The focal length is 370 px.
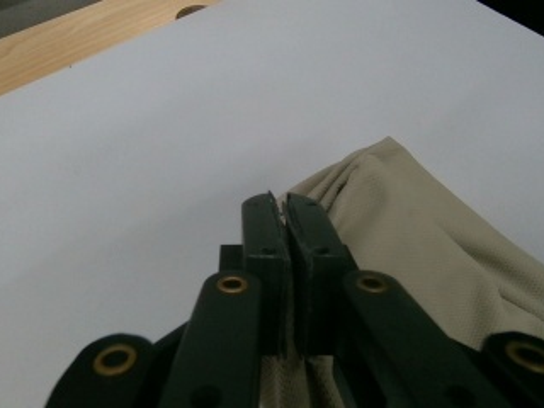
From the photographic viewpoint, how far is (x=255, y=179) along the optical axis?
0.259 m

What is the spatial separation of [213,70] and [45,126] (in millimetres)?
139

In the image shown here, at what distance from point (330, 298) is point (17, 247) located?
208mm

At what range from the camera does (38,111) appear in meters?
0.259

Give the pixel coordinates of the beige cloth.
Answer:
(425, 247)

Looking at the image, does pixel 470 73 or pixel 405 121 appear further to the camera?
pixel 470 73

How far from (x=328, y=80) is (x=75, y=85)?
20.8 centimetres

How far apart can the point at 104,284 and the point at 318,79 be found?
236 millimetres

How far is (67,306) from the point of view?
195 millimetres

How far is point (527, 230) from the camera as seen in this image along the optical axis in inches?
10.70

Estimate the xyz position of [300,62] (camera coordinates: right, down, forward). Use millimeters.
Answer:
(24, -126, 330)

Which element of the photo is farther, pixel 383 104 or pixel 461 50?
pixel 461 50

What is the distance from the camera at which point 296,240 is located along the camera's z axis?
0.088 meters

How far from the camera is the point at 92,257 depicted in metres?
0.211

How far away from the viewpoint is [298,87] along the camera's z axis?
31.2 centimetres

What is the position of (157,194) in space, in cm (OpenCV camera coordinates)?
(-7.6, -0.6, 24.0)

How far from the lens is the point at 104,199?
0.232 metres

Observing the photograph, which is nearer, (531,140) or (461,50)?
(531,140)
